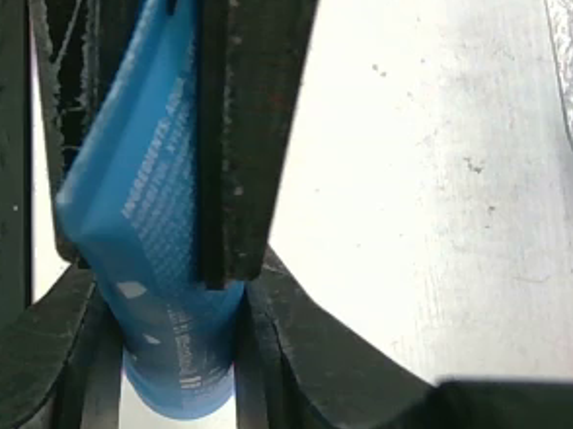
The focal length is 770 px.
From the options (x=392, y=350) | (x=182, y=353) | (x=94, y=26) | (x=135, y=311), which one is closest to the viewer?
(x=94, y=26)

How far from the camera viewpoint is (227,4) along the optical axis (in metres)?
0.06

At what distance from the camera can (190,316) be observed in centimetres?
9.8

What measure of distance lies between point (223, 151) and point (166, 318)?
0.103ft

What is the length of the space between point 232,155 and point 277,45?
0.01 meters

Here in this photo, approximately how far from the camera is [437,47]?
0.47 metres

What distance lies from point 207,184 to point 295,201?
1.270 ft

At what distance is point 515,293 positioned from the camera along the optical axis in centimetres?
45.8

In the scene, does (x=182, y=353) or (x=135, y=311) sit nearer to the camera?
(x=135, y=311)

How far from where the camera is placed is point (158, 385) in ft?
0.42

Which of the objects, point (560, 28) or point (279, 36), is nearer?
point (279, 36)

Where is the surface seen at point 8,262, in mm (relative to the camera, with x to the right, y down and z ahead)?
(-169, 29, 454)

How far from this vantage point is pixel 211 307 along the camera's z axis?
100 mm

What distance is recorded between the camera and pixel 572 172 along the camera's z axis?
467mm

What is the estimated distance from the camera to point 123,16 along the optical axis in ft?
0.21

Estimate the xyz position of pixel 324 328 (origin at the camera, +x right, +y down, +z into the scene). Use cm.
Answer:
(0.5, 1.4, 10.0)

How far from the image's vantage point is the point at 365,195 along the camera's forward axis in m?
0.46

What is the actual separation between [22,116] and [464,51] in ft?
0.90

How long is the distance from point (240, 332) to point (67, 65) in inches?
2.42

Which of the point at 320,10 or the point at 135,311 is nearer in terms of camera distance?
the point at 135,311

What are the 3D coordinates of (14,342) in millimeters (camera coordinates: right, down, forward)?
(-32, 15, 89)

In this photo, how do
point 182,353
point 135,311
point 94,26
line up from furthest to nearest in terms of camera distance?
point 182,353 → point 135,311 → point 94,26

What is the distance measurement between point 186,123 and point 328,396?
2.9 centimetres
